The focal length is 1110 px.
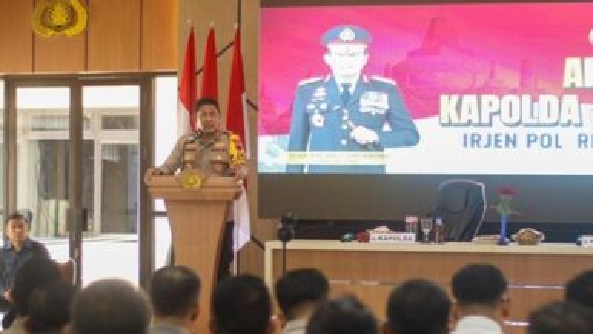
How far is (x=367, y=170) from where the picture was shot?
8.36 m

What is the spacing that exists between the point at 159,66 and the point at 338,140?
220cm

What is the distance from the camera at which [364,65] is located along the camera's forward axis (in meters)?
8.37

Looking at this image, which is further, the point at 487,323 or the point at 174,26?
the point at 174,26

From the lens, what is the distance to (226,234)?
646 centimetres

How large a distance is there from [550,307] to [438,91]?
20.0 feet

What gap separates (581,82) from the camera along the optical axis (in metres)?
8.03

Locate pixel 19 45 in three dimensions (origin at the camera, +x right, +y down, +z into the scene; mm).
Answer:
(-2519, -1101, 10264)

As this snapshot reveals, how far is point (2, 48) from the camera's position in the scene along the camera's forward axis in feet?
33.8

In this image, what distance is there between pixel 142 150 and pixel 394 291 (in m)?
7.33

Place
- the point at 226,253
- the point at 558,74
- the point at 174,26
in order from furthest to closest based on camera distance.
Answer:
the point at 174,26, the point at 558,74, the point at 226,253

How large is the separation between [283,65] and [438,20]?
1214mm

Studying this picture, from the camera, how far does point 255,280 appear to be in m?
3.04

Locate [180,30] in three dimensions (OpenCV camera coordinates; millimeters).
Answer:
(-950, -1120, 9215)

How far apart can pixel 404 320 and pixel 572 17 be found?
591 cm

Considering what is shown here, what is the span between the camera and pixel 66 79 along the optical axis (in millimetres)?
10215

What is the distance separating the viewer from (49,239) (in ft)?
33.7

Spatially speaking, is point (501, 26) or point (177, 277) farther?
point (501, 26)

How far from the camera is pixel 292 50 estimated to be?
8478 mm

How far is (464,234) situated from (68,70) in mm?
4372

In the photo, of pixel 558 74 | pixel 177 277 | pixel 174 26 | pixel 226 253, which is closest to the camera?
pixel 177 277

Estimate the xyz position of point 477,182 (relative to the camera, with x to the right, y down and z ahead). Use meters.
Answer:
(1.30, 0.11, 7.97)

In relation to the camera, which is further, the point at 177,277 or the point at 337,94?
the point at 337,94
